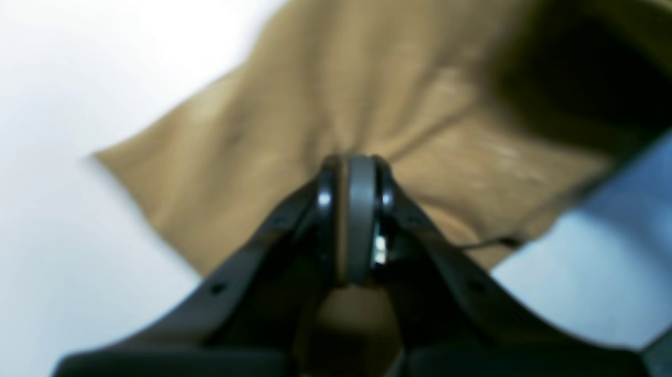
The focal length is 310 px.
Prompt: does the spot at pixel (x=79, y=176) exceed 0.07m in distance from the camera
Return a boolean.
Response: True

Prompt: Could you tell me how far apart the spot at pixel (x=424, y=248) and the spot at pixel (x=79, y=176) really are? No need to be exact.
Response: roughly 0.12m

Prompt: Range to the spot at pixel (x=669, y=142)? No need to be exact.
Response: Around 0.16m.

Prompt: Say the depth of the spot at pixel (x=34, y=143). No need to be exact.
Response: 0.11m or so.

